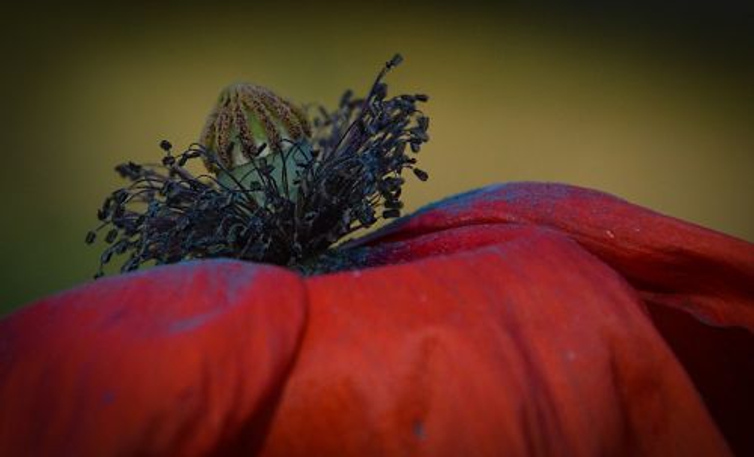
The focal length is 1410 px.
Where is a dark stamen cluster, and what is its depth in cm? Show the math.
Location: (273, 195)
Edge pixels: (86, 240), (427, 138)
Size in the image = √((427 - 86)² + (240 - 138)²) = 356 px
Physical size ≈ 2.6 cm
Distance from the camera = focal length × physical size / size in the image = 1410 × 2.6 / 356 = 10.3 cm
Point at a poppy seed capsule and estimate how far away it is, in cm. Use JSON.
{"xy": [251, 125], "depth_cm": 10.3}
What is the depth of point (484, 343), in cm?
7.7
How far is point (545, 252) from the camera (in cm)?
8.4
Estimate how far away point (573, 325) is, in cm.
7.9
